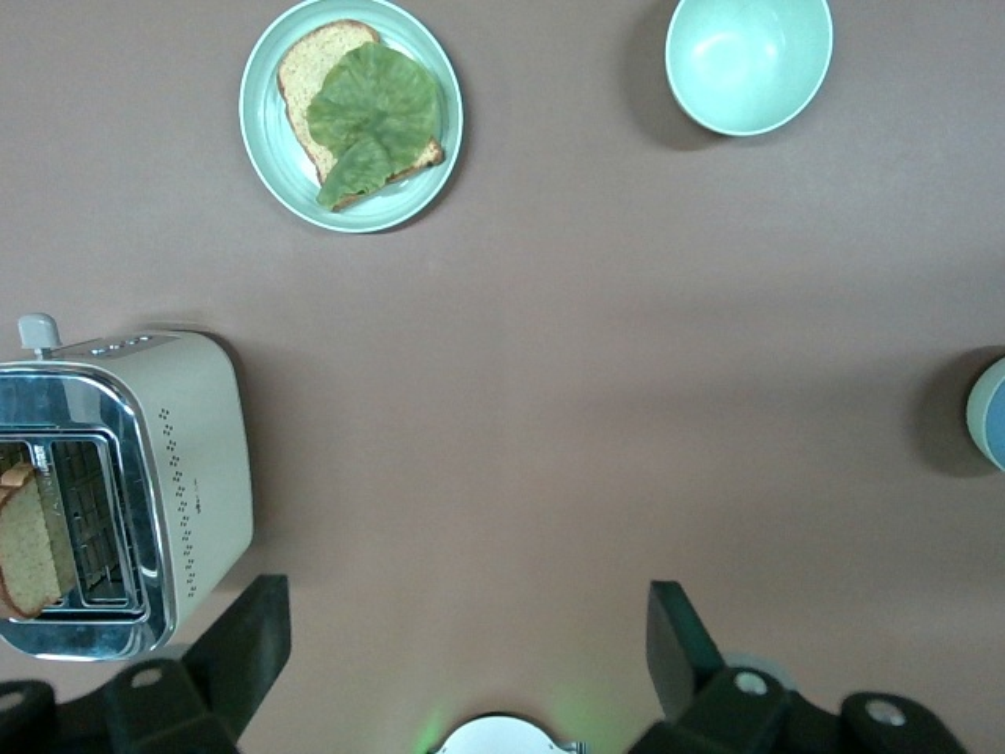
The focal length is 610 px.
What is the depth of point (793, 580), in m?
0.66
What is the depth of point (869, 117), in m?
0.55
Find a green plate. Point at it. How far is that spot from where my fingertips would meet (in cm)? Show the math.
Where the fingertips would meet: pixel (469, 614), depth ≈ 16.4 cm
Green plate: pixel (285, 168), depth ≈ 55.5 cm
Forward = object depth - fingertip depth = 55.5 - 16.4 = 39.1 cm
Right of the fingertips ≈ -19.4 cm
Down from the fingertips ≈ -25.9 cm
Distance = sqrt(forward^2 + right^2 + down^2) = sqrt(39.1^2 + (-19.4)^2 + (-25.9)^2) = 50.8 cm
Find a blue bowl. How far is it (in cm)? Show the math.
Position in the image: (748, 62)
Opposite edges: (666, 68), (826, 68)
Span in pixels = 826 - 666 = 160 px
True span ≈ 13.0 cm
Depth = focal length * true span / span in pixels = 610 * 13.0 / 160 = 49.6 cm
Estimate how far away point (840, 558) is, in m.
0.66
